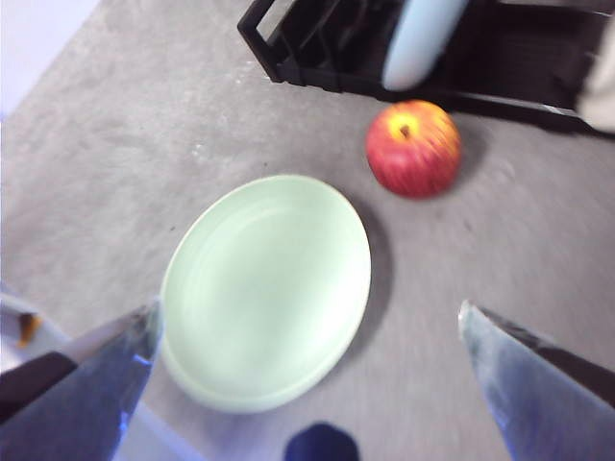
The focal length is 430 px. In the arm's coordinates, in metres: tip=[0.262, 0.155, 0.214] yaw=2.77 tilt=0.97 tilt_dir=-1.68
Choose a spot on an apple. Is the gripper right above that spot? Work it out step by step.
Apple: pixel (413, 146)
Spot straight below the gripper: (415, 413)
Offset right in the picture ≈ 0.029 m
Offset up in the picture ≈ 0.168 m
Picture right, in the arm's axes = (cos(yaw), sin(yaw)) = (cos(2.77), sin(2.77)) = (-0.932, 0.363)
Picture up, in the arm's axes = (-sin(yaw), cos(yaw)) = (-0.363, -0.932)
Move = offset right · picture right + offset up · picture up = 0.029 · (-0.932, 0.363) + 0.168 · (-0.363, -0.932) = (-0.088, -0.146) m
Goal = tip + move = (0.262, 0.155) + (-0.088, -0.146) = (0.174, 0.009) m
Distance to move = √((-0.088)² + (-0.146)²) = 0.170 m
Lined up (within 0.02 m)? 0.170 ≥ 0.02, so no
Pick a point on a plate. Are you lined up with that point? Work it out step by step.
Plate: pixel (267, 289)
Spot straight below the gripper: (415, 413)
Offset right in the picture ≈ -0.119 m
Offset up in the picture ≈ 0.106 m
Picture right, in the arm's axes = (cos(yaw), sin(yaw)) = (cos(2.77), sin(2.77)) = (-0.932, 0.363)
Picture up, in the arm's axes = (-sin(yaw), cos(yaw)) = (-0.363, -0.932)
Move = offset right · picture right + offset up · picture up = -0.119 · (-0.932, 0.363) + 0.106 · (-0.363, -0.932) = (0.072, -0.142) m
Goal = tip + move = (0.262, 0.155) + (0.072, -0.142) = (0.334, 0.013) m
Distance to move = √(0.072² + (-0.142)²) = 0.159 m
Lined up (within 0.02 m)? 0.159 ≥ 0.02, so no
